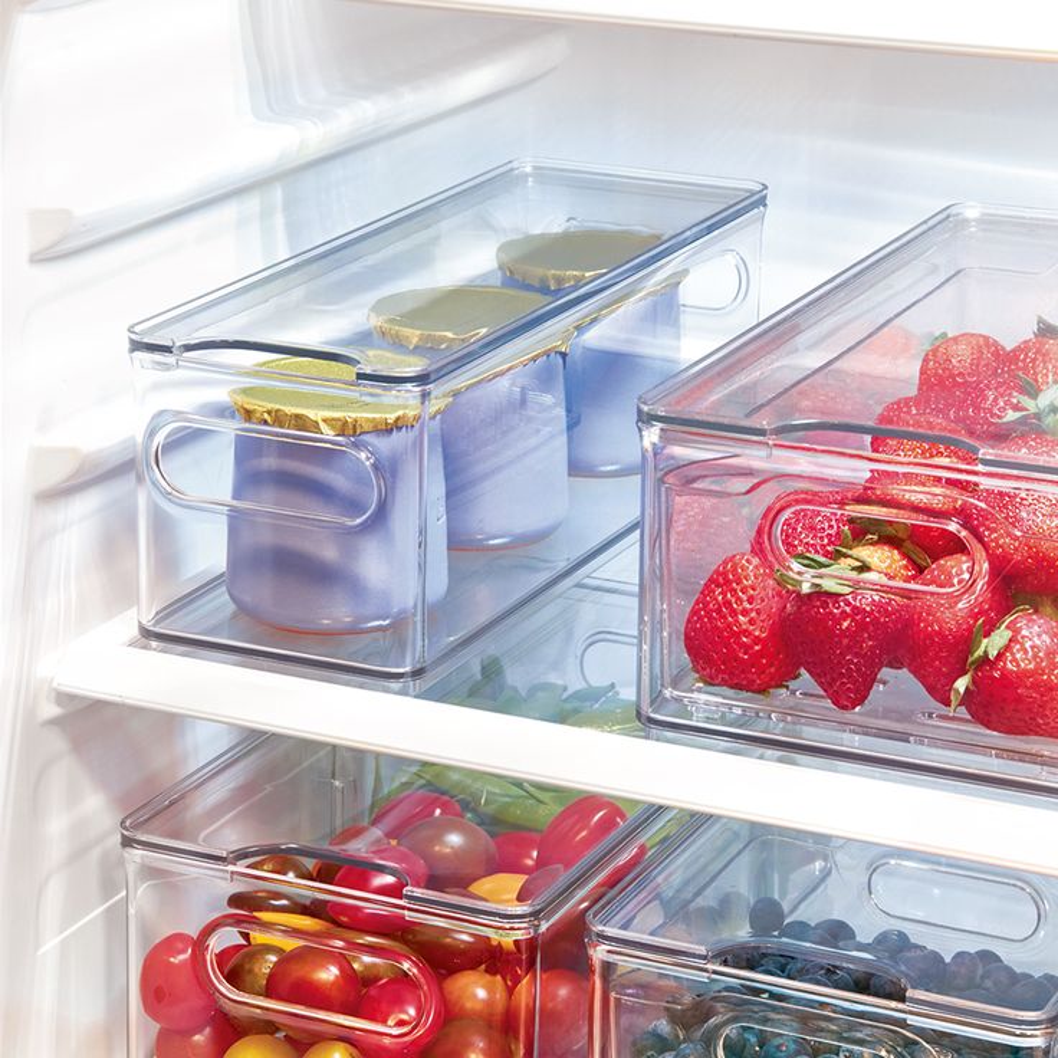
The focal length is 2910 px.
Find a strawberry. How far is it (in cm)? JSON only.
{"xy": [847, 620], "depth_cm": 91.9}
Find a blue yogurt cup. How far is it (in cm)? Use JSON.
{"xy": [334, 508], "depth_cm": 97.5}
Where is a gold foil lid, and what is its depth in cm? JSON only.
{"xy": [321, 403], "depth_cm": 96.9}
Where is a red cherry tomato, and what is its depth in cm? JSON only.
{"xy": [174, 986], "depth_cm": 104.5}
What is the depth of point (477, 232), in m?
1.13
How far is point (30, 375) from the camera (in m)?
0.99
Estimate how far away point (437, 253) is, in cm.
109.9
